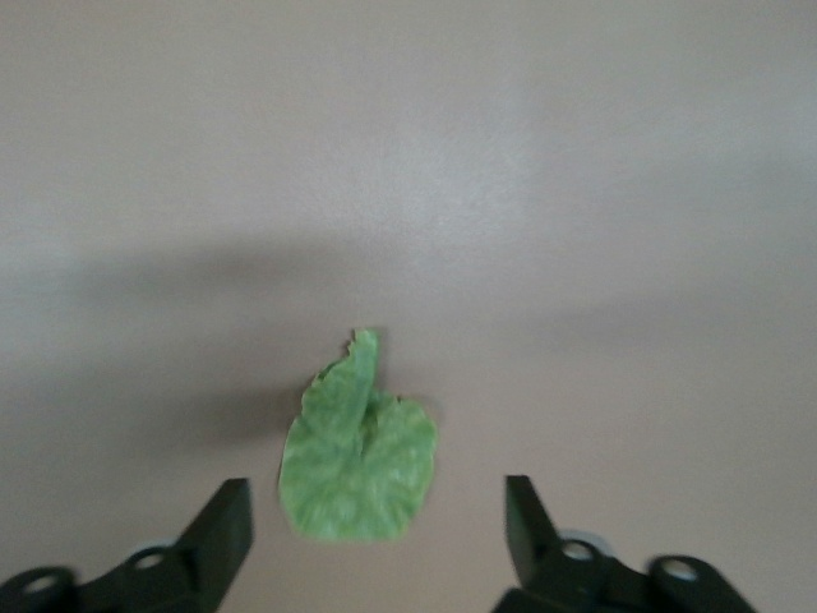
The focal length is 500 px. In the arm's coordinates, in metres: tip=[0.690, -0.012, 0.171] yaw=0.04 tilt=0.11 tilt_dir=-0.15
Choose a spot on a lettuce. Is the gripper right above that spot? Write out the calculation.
Lettuce: at (361, 443)
Where the gripper would land: (365, 366)
Gap right in the picture ≈ -0.004 m
Gap up in the picture ≈ -0.056 m
Picture right, in the arm's axes = (cos(yaw), sin(yaw)) = (cos(0.04), sin(0.04)) = (0.999, 0.040)
Picture up, in the arm's axes = (-sin(yaw), cos(yaw)) = (-0.040, 0.999)
Move = gap right * picture right + gap up * picture up = -0.004 * (0.999, 0.040) + (-0.056) * (-0.040, 0.999) = (-0.002, -0.056) m
Target = tip + move = (0.690, -0.012) + (-0.002, -0.056) = (0.688, -0.068) m
Distance to move = sqrt((-0.002)^2 + (-0.056)^2) = 0.056 m
Lined up (within 0.02 m)? 0.056 >= 0.02, so no
